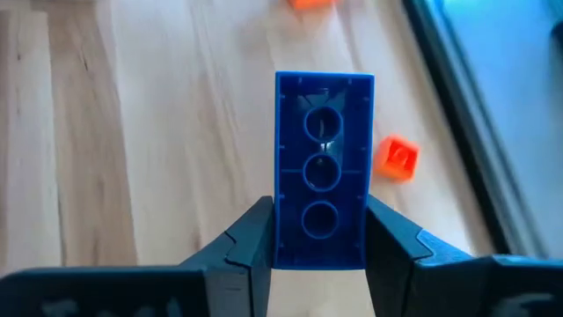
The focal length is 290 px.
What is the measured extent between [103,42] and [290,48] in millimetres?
165

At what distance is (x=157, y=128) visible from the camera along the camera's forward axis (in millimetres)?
227

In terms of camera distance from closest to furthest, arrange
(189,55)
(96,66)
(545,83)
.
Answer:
(96,66) → (189,55) → (545,83)

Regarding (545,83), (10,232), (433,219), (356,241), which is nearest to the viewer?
(356,241)

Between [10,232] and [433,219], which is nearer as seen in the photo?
[10,232]

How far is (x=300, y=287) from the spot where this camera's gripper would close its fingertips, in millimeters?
146

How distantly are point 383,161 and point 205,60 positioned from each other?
185 millimetres

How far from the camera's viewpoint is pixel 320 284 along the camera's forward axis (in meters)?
0.234

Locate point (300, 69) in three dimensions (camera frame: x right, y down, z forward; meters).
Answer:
(0.014, -0.090, 0.284)

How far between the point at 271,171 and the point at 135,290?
21.0 cm

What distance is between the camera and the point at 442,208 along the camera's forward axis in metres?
0.290

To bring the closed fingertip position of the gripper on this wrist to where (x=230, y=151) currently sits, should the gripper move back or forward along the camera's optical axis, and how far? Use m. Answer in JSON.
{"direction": "forward", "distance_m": 0.131}

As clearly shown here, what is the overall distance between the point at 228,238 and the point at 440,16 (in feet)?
1.335

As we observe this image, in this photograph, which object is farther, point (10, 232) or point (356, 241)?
point (10, 232)

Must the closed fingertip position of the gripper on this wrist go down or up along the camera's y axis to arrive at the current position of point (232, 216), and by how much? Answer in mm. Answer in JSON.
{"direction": "down", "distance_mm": 26}

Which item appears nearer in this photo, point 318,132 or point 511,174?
point 318,132

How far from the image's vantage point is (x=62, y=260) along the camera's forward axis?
186 millimetres

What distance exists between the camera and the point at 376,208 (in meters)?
0.091

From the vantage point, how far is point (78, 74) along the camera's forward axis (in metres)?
0.220

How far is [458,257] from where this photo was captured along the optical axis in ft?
0.202

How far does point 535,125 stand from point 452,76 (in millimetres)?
136

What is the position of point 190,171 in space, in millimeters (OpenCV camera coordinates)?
(-76, 9, 226)

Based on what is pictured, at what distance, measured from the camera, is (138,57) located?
238 mm

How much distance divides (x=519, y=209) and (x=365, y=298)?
21.3 cm

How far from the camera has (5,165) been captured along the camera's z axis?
190 mm

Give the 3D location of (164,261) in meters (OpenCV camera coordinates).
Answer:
(-0.088, 0.073, 0.204)

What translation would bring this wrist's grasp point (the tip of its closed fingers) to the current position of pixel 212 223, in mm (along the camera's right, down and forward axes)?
(-68, 31, 111)
